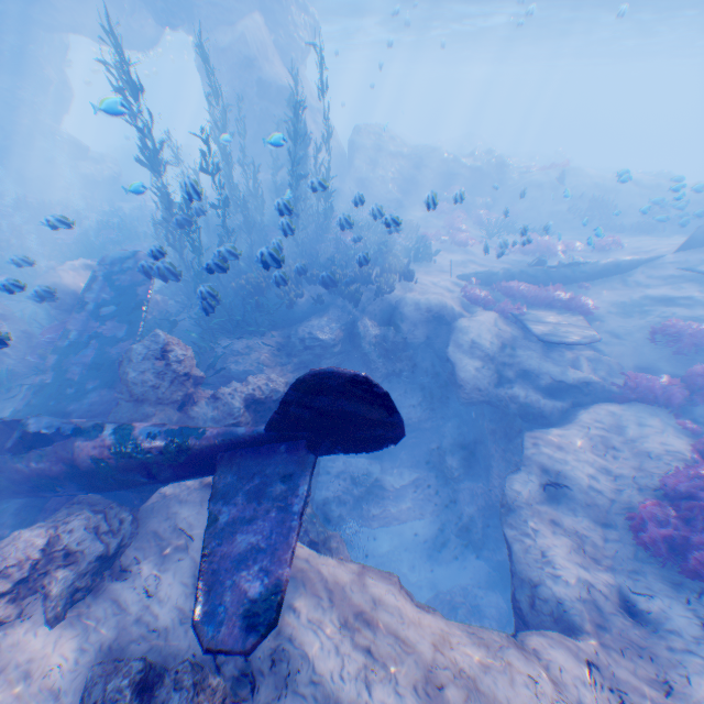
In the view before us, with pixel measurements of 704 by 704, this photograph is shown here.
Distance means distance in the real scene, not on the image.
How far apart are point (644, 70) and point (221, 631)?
90.7m

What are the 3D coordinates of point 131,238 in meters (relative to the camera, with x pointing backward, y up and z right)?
(-19.59, 6.34, -12.28)

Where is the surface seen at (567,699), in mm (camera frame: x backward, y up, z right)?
(-4531, -4468, 2768)

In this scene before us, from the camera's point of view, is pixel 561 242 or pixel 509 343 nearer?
pixel 509 343

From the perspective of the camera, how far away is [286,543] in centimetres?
416

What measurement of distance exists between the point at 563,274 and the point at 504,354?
20.6 ft

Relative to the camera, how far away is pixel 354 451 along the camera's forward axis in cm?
561

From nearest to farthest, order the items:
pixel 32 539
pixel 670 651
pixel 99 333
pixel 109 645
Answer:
pixel 109 645, pixel 32 539, pixel 670 651, pixel 99 333

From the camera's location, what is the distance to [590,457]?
8742 mm

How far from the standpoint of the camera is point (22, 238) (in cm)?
1680

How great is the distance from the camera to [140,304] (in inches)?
386

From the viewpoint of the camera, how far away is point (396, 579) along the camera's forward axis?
556cm

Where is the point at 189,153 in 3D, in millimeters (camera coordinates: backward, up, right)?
(-38438, 21681, -17717)

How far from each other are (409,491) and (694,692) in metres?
9.42

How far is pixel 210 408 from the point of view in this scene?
7.54m

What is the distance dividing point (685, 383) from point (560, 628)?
7.79 meters

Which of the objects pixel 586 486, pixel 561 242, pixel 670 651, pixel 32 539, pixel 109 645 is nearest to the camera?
pixel 109 645

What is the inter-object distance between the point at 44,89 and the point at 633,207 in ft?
126

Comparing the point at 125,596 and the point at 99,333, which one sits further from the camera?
the point at 99,333

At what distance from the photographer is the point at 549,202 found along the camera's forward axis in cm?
2422

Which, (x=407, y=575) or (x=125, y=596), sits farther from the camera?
(x=407, y=575)

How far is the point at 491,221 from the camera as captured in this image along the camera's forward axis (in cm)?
2341

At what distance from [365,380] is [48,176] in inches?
1218
